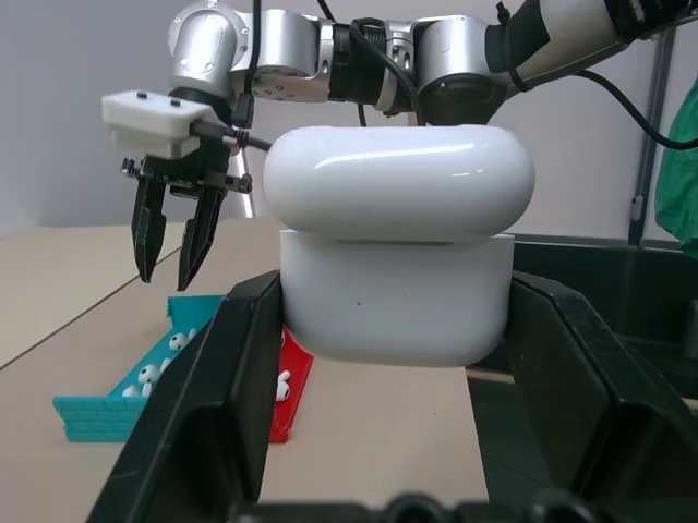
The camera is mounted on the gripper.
- Determine whether pixel (193,161) is positioned at a distance of less than 5 in from the camera.
- no
- Ranking pixel (219,123) and the white case at pixel (398,262) by distance from the camera, which comes out farther?
- Pixel (219,123) is more distant.
- how far away is pixel (429,328) from the camera in this shot
- About 3.5 in from the camera.
- Compute the depth of pixel (563,352) in camera coordinates.
- Close to 2.7 in.
- How far away from the viewer does pixel (406,38) sit?
- I'd estimate 12.6 in.
- Measure the straight-line distance from pixel (406,38) to the white case at pixel (398,262).
- Just about 11.3 in.
- Say the depth of pixel (328,258).
- About 3.5 in.
- depth from camera for pixel (369,299)
- Close to 3.6 in.
